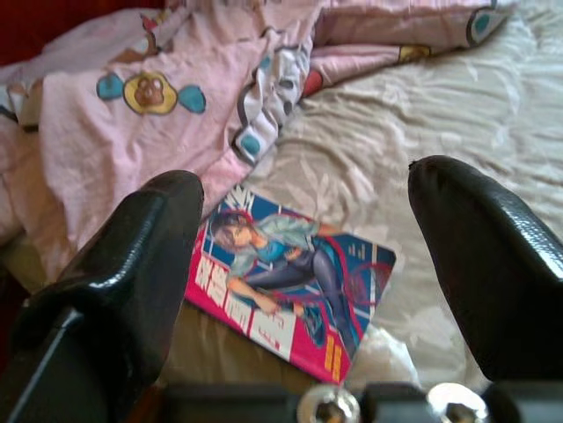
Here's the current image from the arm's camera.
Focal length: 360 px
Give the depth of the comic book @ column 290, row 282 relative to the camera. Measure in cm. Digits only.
38.5
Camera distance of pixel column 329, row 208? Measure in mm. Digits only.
450
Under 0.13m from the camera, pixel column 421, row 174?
Yes
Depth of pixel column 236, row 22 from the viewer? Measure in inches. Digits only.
27.9
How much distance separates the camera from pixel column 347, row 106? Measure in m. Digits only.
0.560
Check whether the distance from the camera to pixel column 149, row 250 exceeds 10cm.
No
